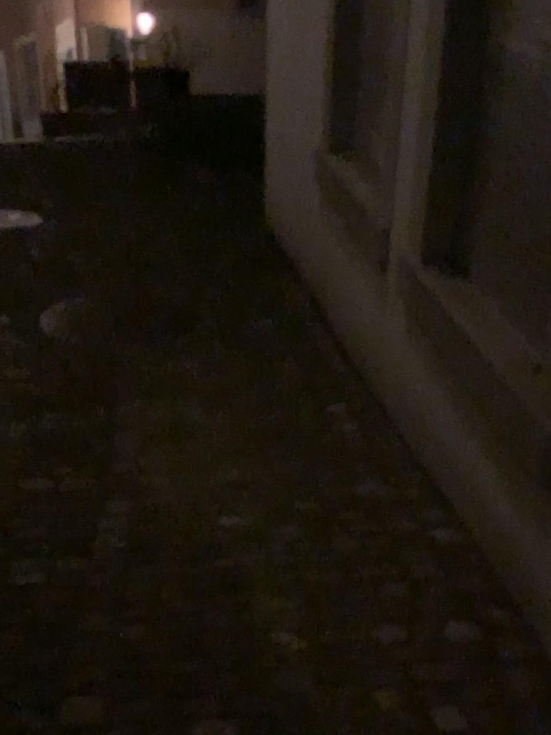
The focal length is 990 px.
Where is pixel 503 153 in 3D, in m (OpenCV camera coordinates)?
(0.58, -0.54, 2.58)

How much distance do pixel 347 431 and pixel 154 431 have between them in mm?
639

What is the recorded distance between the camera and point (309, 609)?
90.1 inches

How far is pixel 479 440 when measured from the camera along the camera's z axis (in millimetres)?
2571

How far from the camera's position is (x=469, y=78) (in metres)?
2.78

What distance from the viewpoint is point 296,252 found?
16.0 feet

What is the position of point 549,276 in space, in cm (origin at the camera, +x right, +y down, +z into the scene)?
(61, -20, 226)

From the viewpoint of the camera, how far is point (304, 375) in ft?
12.3

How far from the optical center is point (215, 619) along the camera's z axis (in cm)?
225

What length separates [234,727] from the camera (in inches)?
74.8

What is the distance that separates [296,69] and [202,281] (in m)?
1.12

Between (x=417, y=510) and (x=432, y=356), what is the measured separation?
0.47m

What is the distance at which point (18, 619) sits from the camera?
224 centimetres

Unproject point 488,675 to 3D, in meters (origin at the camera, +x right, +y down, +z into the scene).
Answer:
(0.45, 0.64, 2.05)

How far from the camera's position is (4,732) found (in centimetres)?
188
